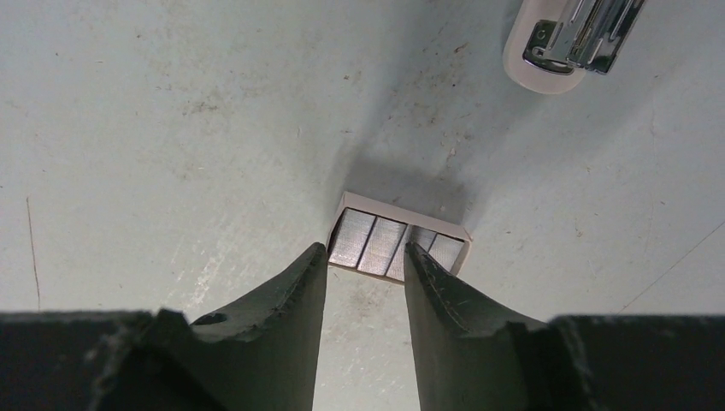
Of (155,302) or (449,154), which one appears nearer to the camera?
(449,154)

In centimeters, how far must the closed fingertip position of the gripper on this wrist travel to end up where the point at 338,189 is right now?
2.7

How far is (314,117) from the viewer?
140 millimetres

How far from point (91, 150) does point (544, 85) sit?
0.171 m

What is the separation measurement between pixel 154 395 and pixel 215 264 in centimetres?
13.8

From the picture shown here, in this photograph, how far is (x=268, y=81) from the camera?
133mm

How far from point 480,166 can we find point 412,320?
0.070m

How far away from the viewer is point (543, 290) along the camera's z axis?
0.181 metres

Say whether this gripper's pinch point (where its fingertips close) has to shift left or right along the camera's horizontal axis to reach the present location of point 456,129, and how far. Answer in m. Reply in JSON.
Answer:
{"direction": "right", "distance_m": 0.036}

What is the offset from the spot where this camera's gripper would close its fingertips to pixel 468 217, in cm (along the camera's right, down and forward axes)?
(4.6, -1.3, 1.2)

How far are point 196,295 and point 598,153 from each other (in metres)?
0.189

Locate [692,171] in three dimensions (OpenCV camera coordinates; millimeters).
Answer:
(140, -15, 156)

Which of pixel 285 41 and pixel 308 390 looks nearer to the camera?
pixel 308 390

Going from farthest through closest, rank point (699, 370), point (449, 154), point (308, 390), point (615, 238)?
point (615, 238) > point (449, 154) > point (308, 390) > point (699, 370)

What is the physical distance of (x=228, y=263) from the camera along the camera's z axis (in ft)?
0.546

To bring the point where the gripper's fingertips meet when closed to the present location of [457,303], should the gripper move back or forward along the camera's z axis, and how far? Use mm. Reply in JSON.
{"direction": "back", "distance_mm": 65}

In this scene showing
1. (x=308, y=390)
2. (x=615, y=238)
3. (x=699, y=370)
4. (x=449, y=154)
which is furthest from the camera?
(x=615, y=238)

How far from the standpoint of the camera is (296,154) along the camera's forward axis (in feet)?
0.478

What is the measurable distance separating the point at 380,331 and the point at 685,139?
15.9 centimetres

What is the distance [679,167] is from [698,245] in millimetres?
47

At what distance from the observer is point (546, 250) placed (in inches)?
6.71

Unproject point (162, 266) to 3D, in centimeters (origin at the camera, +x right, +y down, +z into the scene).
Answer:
(-9.2, 2.8, 16.6)

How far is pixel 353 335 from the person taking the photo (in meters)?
0.188

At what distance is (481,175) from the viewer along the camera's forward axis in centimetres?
15.3

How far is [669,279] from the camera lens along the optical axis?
18.1 centimetres

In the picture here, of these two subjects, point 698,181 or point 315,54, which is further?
point 698,181

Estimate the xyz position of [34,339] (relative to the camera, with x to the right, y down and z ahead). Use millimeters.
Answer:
(-30, 12, 33)
